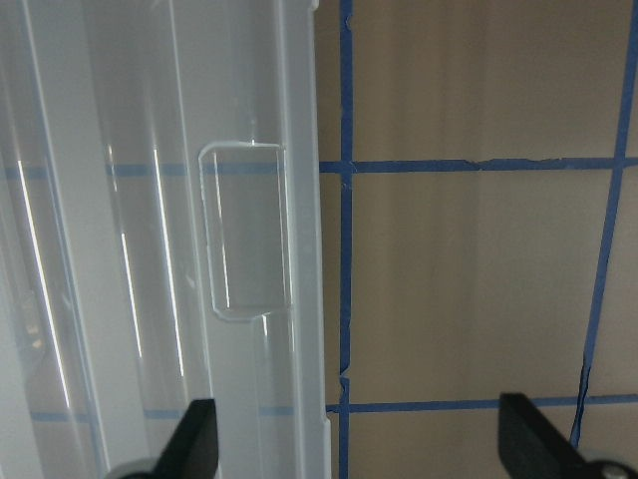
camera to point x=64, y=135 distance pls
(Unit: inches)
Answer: 15.1
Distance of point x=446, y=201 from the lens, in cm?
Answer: 41.0
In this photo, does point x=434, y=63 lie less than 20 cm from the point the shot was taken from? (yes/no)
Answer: No.
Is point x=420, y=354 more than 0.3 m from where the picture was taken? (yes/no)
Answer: Yes.
